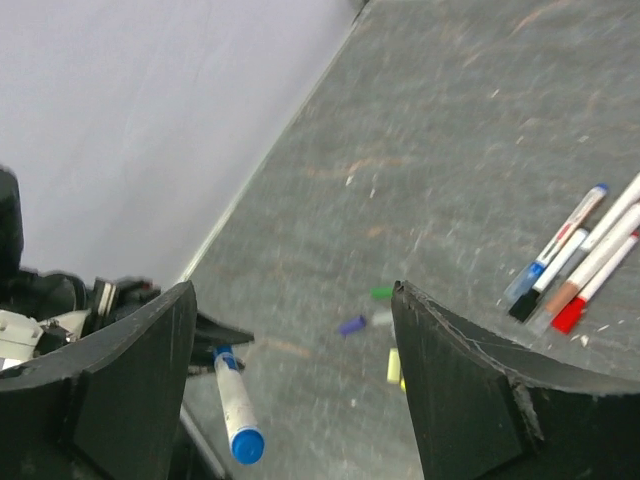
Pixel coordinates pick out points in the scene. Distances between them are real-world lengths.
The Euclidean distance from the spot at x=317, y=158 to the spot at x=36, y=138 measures 389 millimeters.
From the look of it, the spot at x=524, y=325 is 397 millimeters from the camera.
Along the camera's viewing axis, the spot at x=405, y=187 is 538 millimeters out.
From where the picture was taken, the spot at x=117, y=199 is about 664 millimeters away.
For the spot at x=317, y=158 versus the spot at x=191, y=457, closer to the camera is the spot at x=191, y=457.
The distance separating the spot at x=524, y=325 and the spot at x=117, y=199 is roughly 587 millimeters.
